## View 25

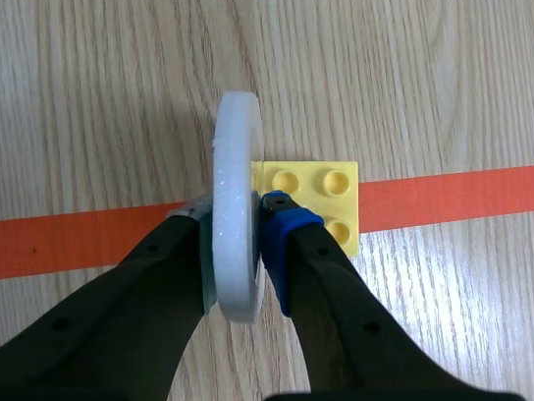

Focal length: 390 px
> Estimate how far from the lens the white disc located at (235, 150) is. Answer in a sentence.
The depth is 81 millimeters.
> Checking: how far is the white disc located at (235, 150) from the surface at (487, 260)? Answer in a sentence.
The distance is about 133 millimeters.
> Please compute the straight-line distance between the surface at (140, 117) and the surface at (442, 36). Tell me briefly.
Somewhere around 130 millimeters.
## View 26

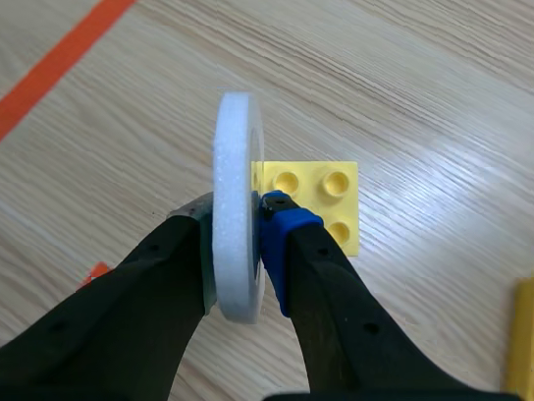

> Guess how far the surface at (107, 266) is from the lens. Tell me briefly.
Approximately 214 millimeters.
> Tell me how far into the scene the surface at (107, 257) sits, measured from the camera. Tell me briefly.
Around 215 millimeters.
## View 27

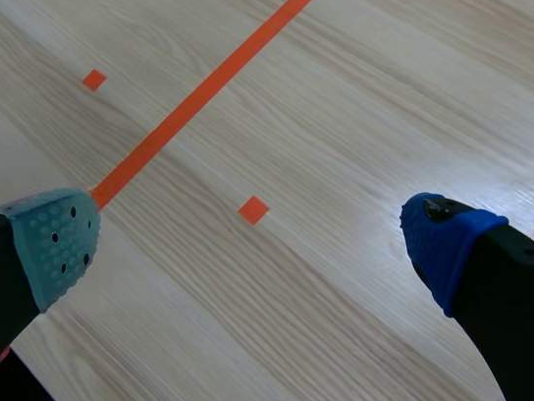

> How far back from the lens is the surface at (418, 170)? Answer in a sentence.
The surface at (418, 170) sits about 323 millimeters away.
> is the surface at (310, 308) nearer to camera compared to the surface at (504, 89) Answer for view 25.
Yes
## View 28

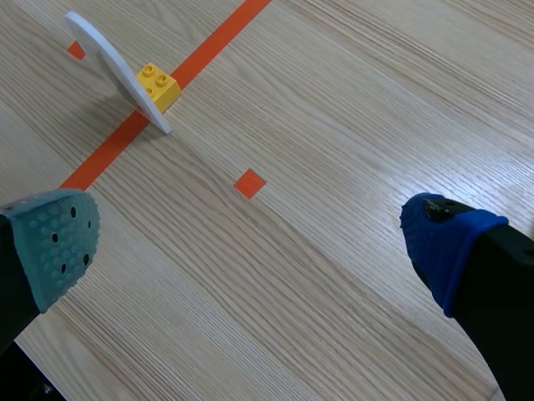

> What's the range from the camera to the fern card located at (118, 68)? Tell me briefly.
264 millimeters, roughly.
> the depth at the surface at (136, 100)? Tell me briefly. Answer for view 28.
Somewhere near 310 millimeters.
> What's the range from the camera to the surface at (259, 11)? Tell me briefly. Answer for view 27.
395 millimeters, roughly.
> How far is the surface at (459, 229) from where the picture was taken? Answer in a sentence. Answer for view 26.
The surface at (459, 229) sits about 219 millimeters away.
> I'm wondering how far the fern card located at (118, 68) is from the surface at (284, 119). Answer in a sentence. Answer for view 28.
I'd say 134 millimeters.
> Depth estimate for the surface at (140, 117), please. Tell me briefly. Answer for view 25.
Depth: 144 millimeters.
